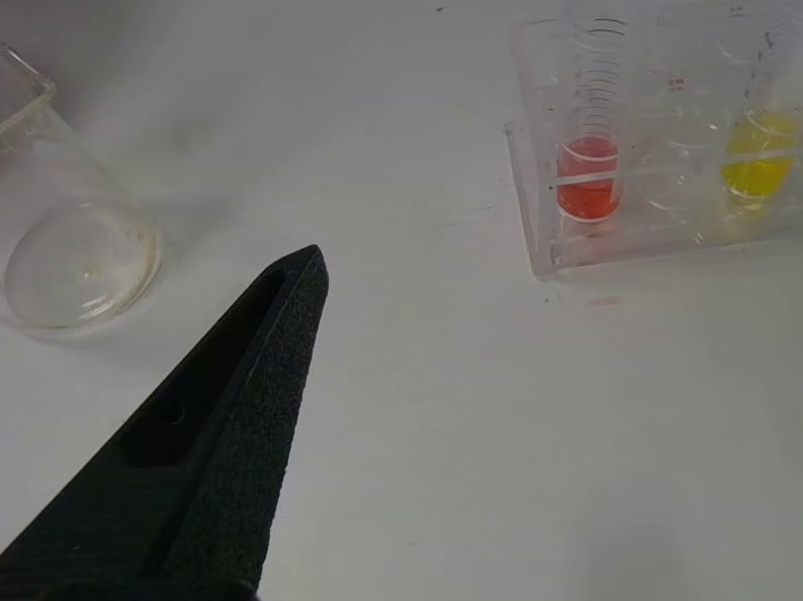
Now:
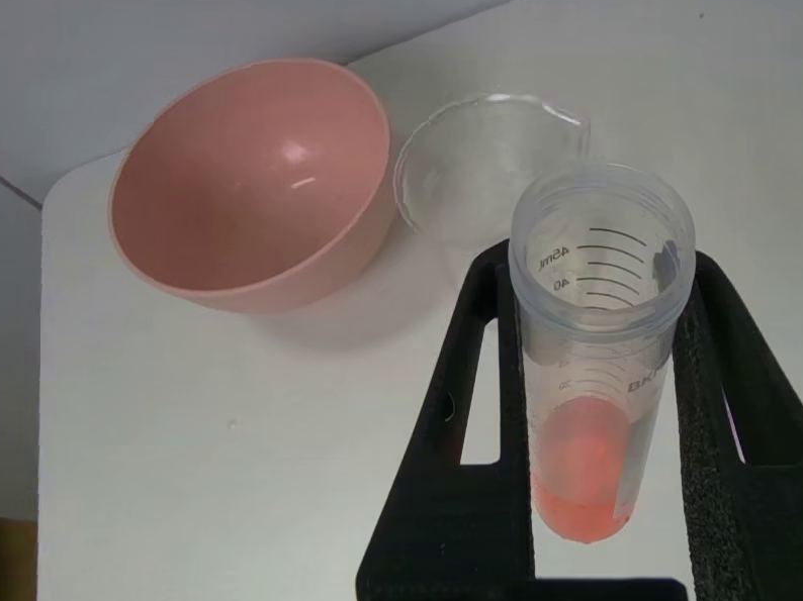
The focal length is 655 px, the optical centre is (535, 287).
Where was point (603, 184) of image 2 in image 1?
moved
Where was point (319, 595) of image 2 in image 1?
out of view
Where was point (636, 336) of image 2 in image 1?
moved
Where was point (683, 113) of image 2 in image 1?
[361, 115]
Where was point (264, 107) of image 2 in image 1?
out of view
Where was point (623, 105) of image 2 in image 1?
[303, 89]
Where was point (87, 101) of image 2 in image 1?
out of view
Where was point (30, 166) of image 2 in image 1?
out of view
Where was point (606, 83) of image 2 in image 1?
[297, 59]
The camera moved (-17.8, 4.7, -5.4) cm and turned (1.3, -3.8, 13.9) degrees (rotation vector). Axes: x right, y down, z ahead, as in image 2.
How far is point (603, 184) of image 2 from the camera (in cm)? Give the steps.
Same point in image 1: it moved, so can't triangulate
Estimated depth ≈ 12.1 cm
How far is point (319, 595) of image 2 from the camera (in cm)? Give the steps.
Same point in image 1: out of view, so can't triangulate
Estimated depth ≈ 31.2 cm
